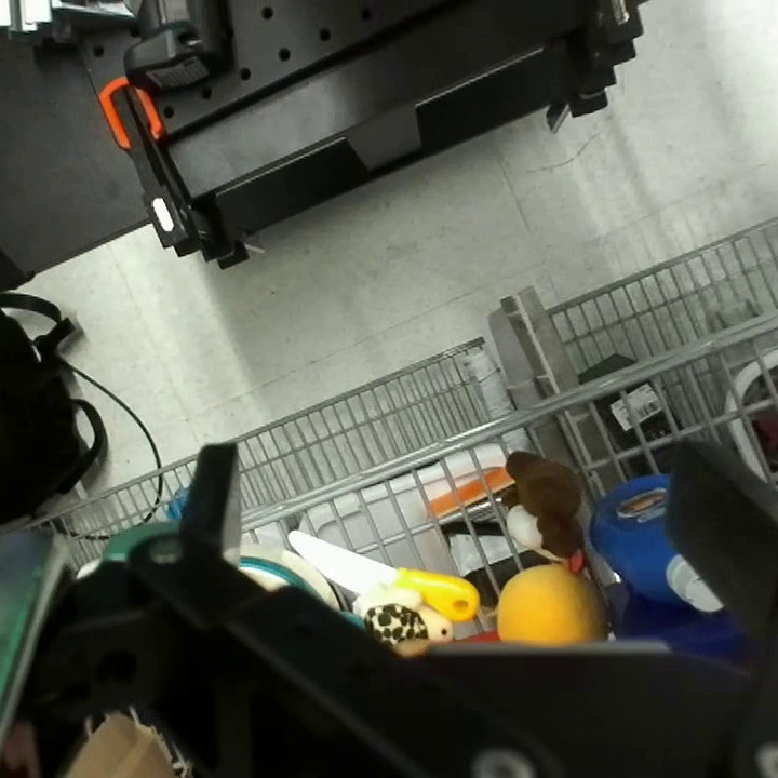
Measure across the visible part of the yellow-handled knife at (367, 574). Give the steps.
True size ≈ 12.0 cm
Opposite edges: (300, 555), (477, 606)
Size in the image = sqrt((477 - 300)^2 + (606 - 555)^2) = 184 px
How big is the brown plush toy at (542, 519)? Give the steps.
True size ≈ 5.8 cm
Opposite edges: (542, 458), (542, 554)
Size in the image = 554 - 458 = 96 px
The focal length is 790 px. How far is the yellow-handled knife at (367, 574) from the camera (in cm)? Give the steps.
Depth = focal length * true size / size in the image = 790 * 12.0 / 184 = 51.5 cm
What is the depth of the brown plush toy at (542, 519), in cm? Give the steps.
Depth = focal length * true size / size in the image = 790 * 5.8 / 96 = 47.7 cm
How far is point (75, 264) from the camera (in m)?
1.302
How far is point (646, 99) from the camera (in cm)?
112.2
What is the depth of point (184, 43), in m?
0.430
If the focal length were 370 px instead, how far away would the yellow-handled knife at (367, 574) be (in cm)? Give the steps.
Depth = focal length * true size / size in the image = 370 * 12.0 / 184 = 24.1 cm
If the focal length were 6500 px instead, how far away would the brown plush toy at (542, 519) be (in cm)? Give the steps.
Depth = focal length * true size / size in the image = 6500 * 5.8 / 96 = 392.7 cm
